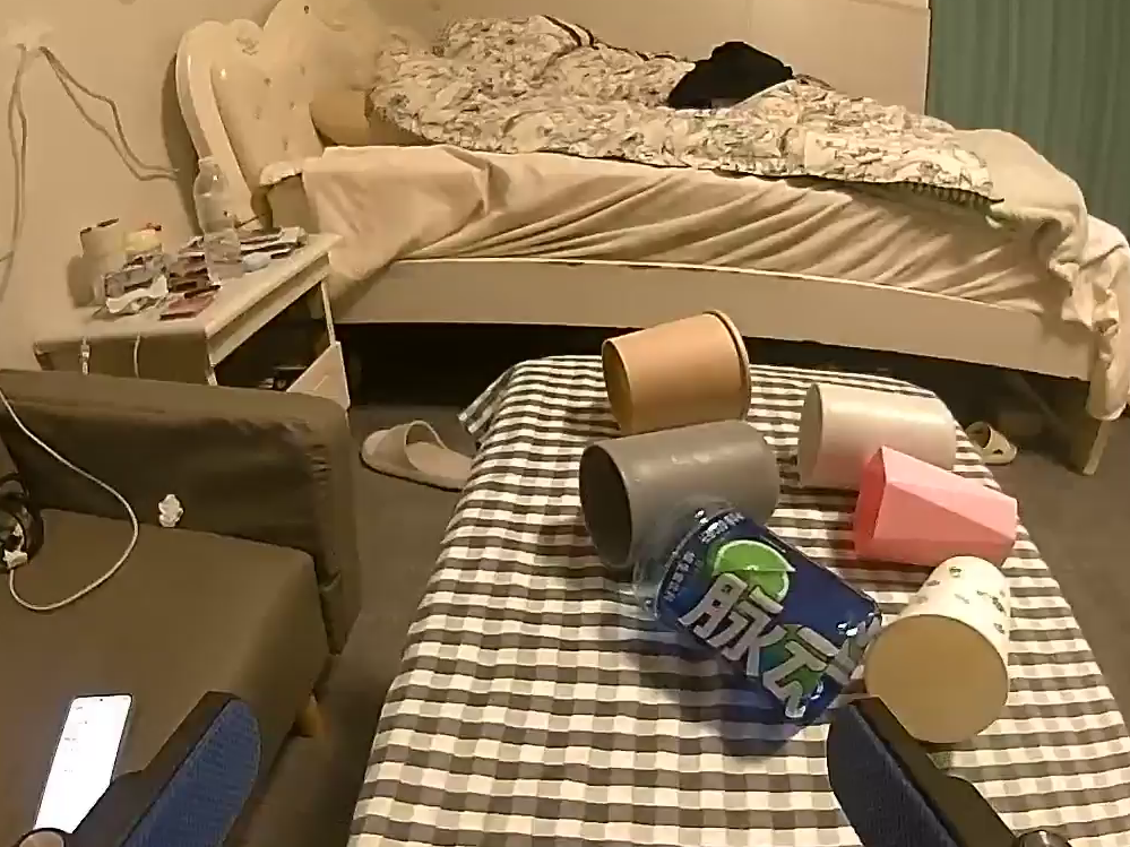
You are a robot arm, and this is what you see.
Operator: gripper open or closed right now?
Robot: The gripper is open.
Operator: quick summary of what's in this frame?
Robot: A bedroom with several cups and a blue-labelled bottle lying on a checkered cloth, a bed and nightstand behind, and a brown sofa with a lit phone on the left.
Operator: Which is closer to the camera if you compare the grey cup at (675,489) and the tan cup at (675,370)?
Robot: grey cup
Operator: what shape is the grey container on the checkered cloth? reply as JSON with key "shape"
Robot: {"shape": "cylinder"}
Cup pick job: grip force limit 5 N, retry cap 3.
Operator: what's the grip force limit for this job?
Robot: 5 N
Operator: Which is farther away in this picture, the white leaf-print cup at (947,647) or the lit phone at (87,760)?
Robot: lit phone
